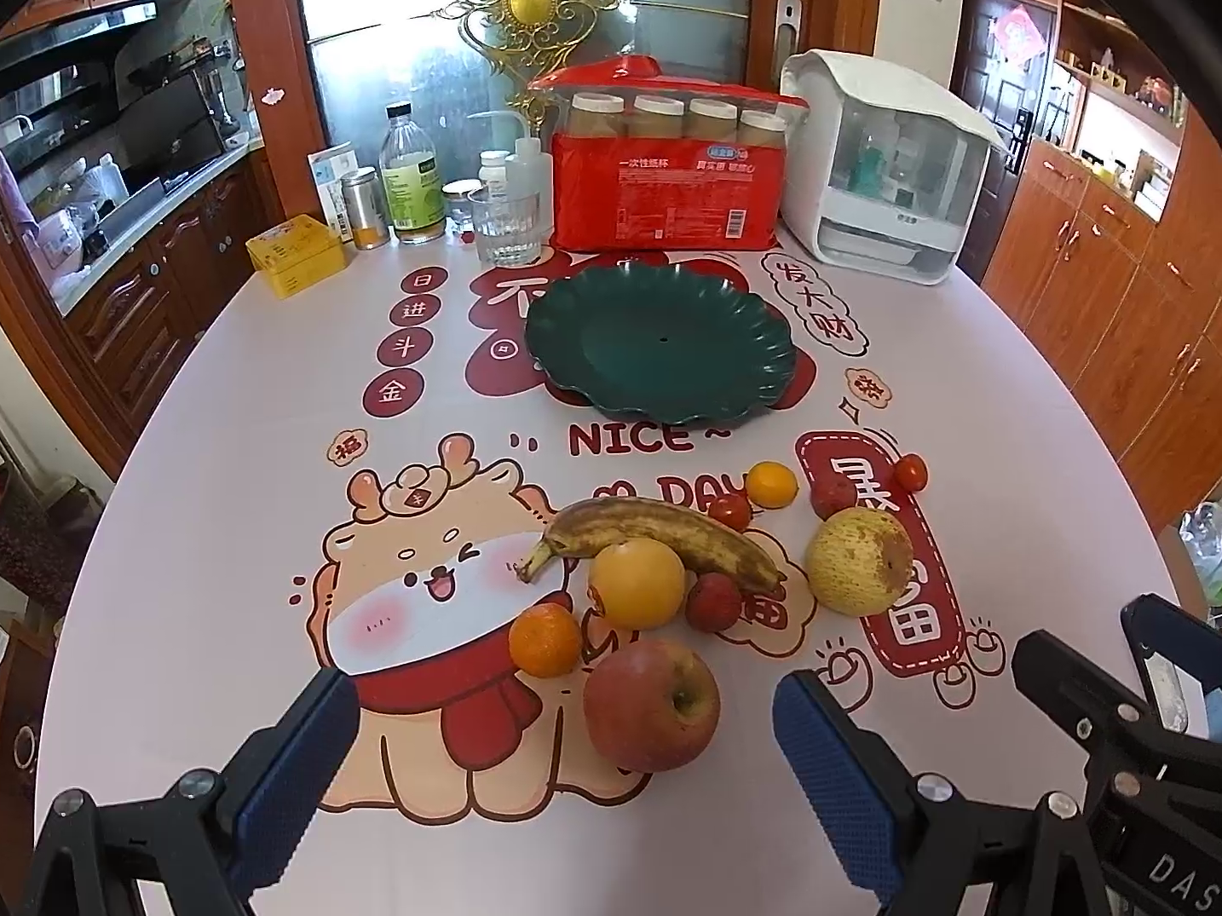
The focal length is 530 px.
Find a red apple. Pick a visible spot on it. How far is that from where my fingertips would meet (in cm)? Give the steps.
Where the fingertips would meet: at (559, 666), depth ~ 13.1 cm
Red apple: at (650, 699), depth ~ 22.7 cm
Ahead = object depth - fingertip depth = 22.7 - 13.1 = 9.6 cm
Right of the fingertips ~ 4.1 cm
Down from the fingertips ~ 4.2 cm
Straight-line distance = sqrt(ahead**2 + right**2 + down**2) = sqrt(9.6**2 + 4.1**2 + 4.2**2) = 11.3 cm
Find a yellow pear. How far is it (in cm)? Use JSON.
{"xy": [859, 561], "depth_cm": 26.3}
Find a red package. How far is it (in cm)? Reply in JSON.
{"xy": [622, 192], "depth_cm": 49.0}
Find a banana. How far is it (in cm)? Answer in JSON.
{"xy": [585, 527], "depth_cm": 31.0}
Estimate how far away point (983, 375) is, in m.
0.450
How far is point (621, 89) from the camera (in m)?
0.409
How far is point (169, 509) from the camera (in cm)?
36.8
